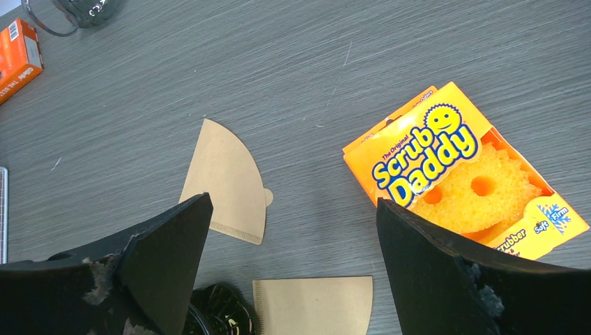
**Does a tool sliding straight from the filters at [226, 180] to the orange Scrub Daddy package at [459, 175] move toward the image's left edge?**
no

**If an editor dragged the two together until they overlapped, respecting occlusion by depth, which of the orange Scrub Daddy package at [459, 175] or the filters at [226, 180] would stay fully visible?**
the orange Scrub Daddy package

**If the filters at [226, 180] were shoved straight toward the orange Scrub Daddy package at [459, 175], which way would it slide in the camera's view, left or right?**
right

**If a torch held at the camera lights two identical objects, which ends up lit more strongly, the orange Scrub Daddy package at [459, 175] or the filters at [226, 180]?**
the orange Scrub Daddy package

